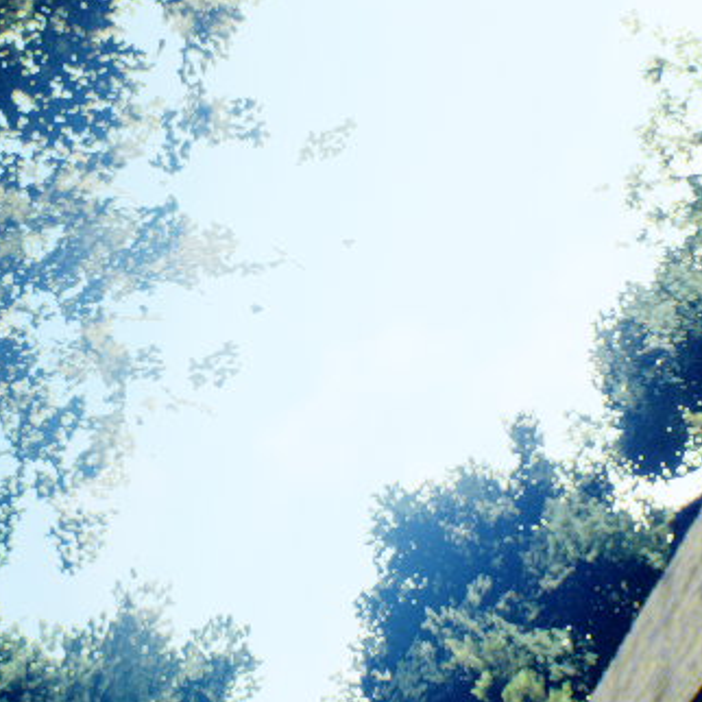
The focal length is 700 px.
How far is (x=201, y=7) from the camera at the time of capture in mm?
9059

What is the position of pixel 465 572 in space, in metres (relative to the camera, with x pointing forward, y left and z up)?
(51.30, -7.99, -15.55)

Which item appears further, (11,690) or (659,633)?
(11,690)

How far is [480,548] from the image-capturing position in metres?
56.2

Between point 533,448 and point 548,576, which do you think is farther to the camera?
point 533,448

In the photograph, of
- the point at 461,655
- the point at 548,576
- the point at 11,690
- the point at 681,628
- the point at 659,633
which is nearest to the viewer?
the point at 681,628

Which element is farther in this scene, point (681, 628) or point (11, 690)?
point (11, 690)

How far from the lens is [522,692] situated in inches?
1520

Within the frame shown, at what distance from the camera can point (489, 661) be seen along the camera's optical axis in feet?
132

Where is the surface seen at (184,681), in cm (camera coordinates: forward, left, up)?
(3614, 854, -1654)

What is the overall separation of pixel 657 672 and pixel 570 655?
35342 millimetres

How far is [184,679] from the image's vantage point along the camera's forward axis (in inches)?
1552

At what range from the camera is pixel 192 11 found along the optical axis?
866cm

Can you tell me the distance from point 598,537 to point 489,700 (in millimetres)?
12848

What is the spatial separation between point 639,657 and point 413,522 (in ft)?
126

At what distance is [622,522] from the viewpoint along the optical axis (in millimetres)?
47103

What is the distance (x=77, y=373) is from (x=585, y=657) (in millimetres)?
42030

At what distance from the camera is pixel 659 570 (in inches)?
2022

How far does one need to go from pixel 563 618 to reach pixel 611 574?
20.6ft

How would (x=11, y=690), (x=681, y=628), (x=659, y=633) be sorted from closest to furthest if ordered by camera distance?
(x=681, y=628) < (x=659, y=633) < (x=11, y=690)

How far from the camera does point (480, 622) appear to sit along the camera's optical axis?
1876 inches

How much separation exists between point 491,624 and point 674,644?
3381 cm

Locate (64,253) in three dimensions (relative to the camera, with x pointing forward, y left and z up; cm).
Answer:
(776, 329, 113)
